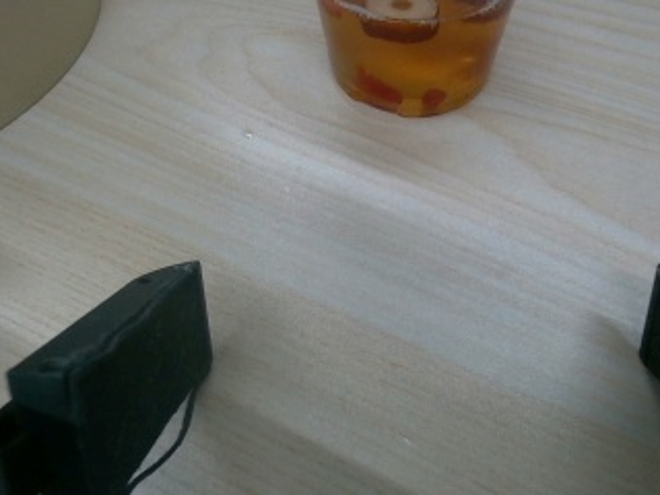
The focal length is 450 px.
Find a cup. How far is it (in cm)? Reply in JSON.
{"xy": [415, 52], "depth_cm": 10.9}
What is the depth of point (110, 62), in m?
0.14
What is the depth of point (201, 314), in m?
0.08
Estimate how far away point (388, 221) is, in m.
0.11
